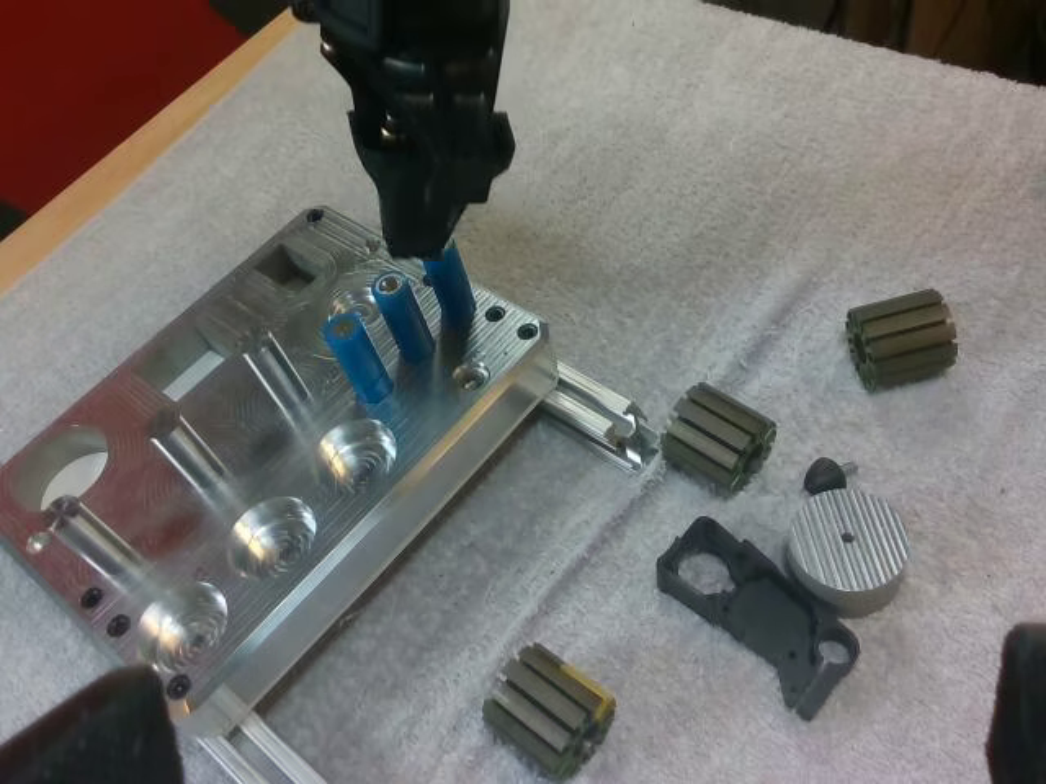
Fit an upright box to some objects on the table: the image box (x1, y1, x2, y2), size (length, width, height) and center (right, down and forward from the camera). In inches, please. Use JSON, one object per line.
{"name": "dark grooved cylinder", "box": [482, 644, 616, 779], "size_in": [1.7, 1.5, 1.3], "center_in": [0.5, 5.2, 15.8]}
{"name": "dark grooved cylinder", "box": [662, 384, 776, 492], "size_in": [1.7, 1.4, 1.3], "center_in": [3.5, 1.1, 18.0]}
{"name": "dark grooved cylinder", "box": [847, 289, 958, 390], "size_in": [1.7, 1.3, 1.3], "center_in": [7.0, -0.8, 18.6]}

